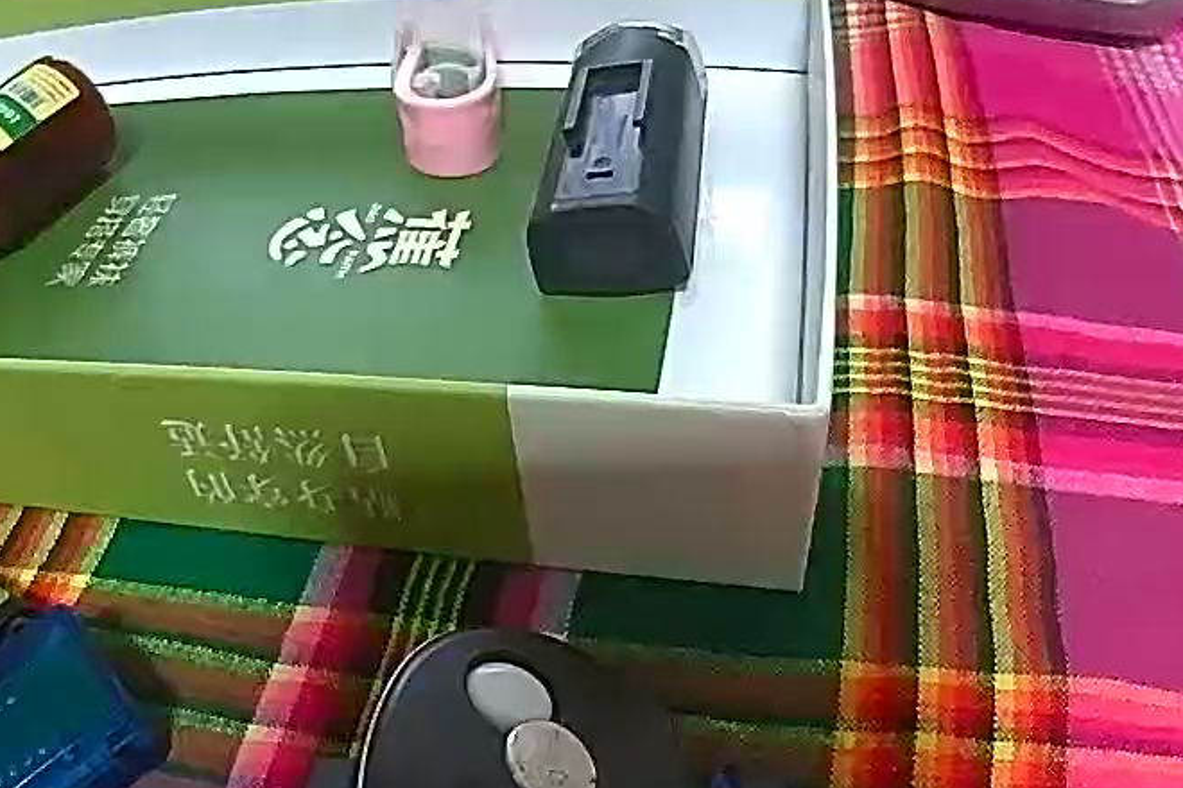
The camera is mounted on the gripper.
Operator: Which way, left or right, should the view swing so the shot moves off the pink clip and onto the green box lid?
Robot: left
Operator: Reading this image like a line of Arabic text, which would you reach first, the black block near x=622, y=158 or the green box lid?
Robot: the black block
